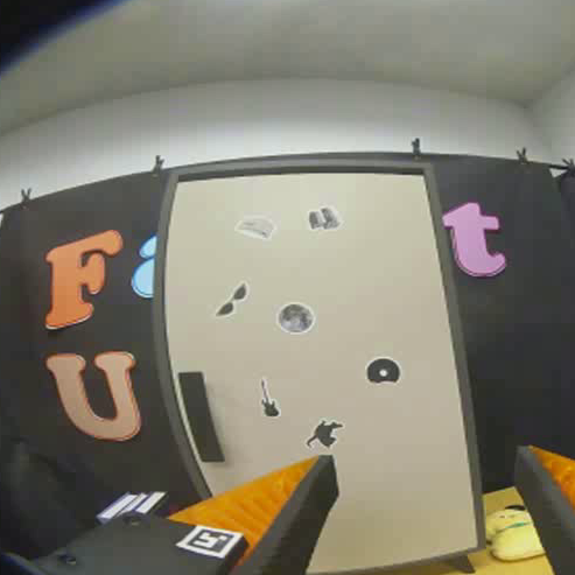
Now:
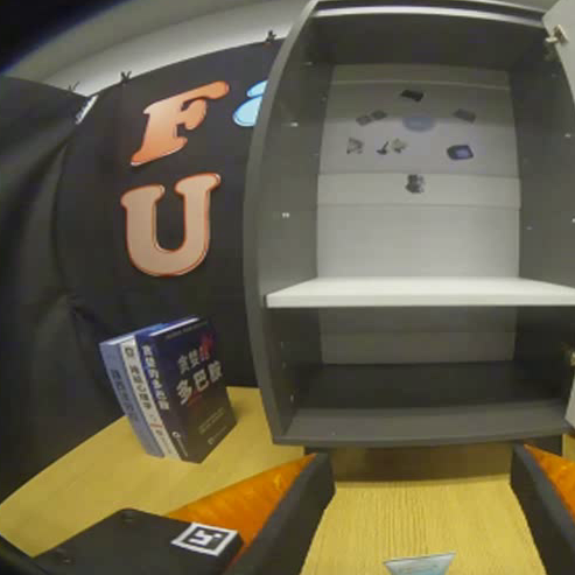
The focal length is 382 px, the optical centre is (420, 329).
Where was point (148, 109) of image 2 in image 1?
[50, 255]
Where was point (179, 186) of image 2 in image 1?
[97, 360]
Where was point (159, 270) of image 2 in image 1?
[101, 434]
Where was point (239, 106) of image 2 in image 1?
[135, 270]
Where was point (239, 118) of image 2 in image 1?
[137, 286]
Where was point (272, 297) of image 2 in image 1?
hidden
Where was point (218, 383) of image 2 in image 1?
hidden
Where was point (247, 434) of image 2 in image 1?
out of view
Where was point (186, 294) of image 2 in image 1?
[125, 459]
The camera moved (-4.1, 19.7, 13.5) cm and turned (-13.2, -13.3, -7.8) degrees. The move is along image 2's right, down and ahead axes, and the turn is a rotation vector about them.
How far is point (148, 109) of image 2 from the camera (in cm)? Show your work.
Match in image 1: (50, 255)
Lens distortion: too large to triangulate
Depth ≈ 69.1 cm
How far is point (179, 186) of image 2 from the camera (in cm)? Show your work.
Match in image 1: (97, 360)
Lens distortion: too large to triangulate
Depth ≈ 72.9 cm
